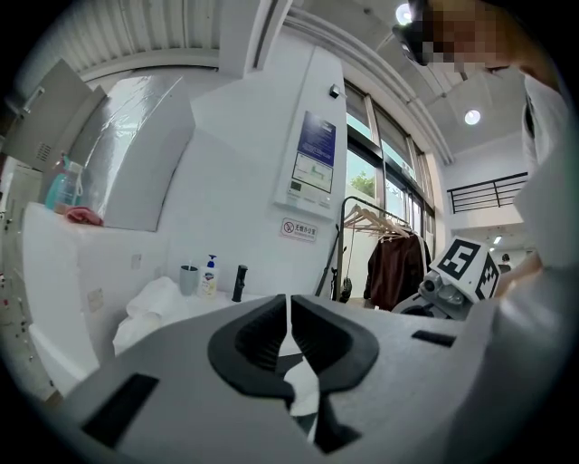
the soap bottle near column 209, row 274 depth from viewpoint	54 cm
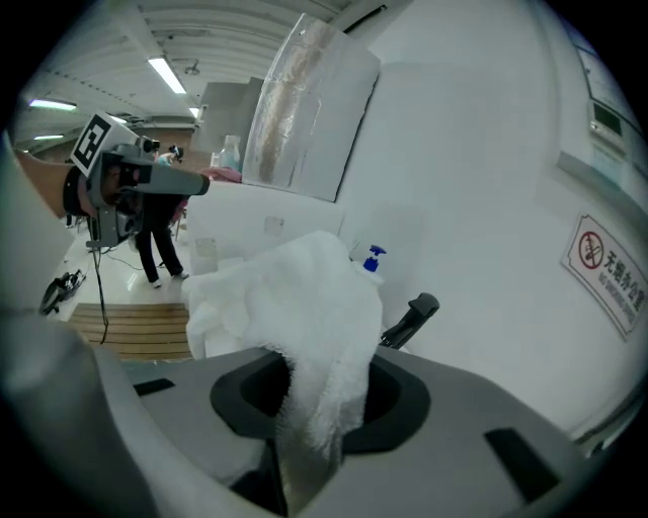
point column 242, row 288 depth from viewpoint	27 cm
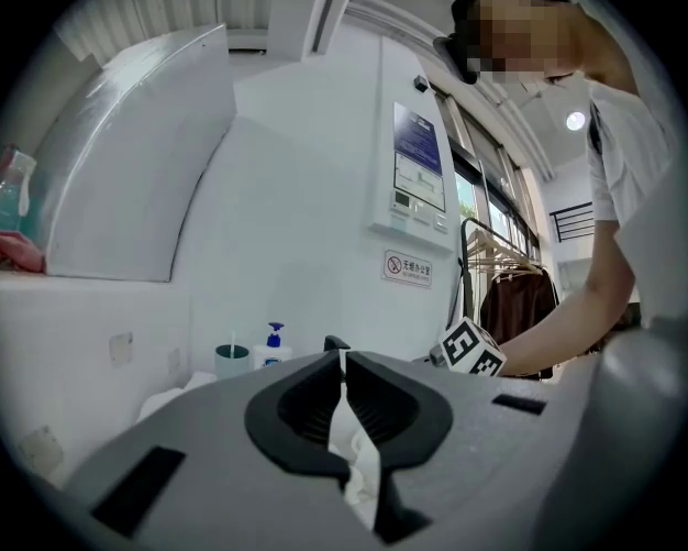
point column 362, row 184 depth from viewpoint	59 cm
